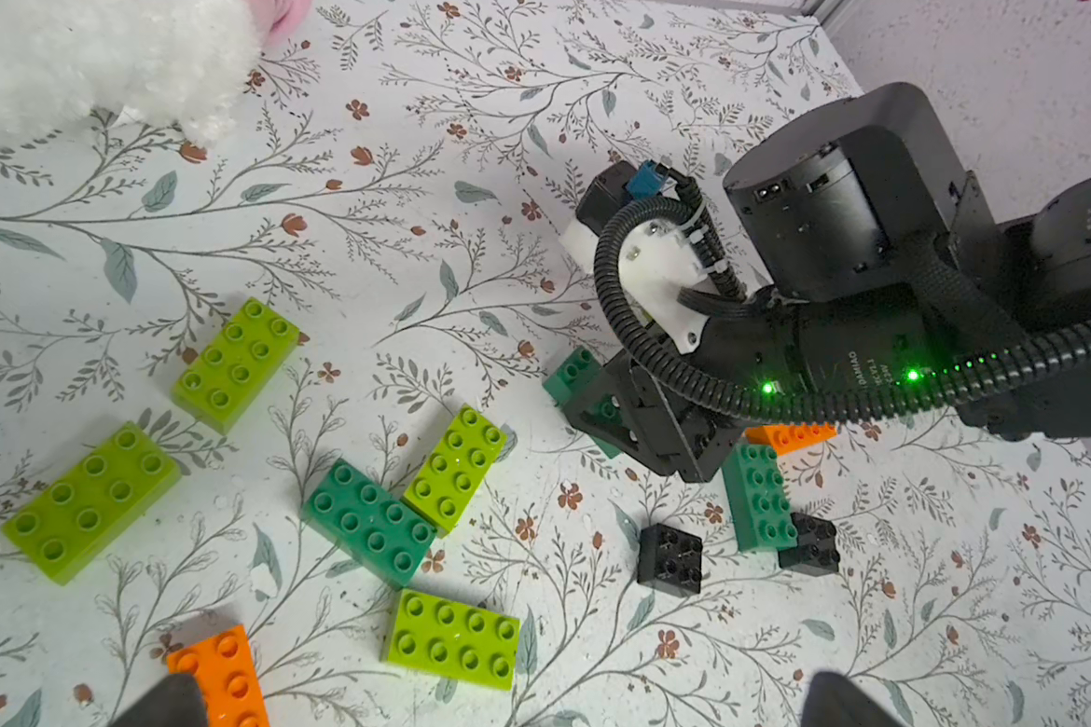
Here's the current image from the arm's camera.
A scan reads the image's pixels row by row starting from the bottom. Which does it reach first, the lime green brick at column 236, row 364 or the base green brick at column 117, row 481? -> the base green brick
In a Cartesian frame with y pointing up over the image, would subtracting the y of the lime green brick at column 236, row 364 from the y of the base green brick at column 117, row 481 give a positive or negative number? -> negative
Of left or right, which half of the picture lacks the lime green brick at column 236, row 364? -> right
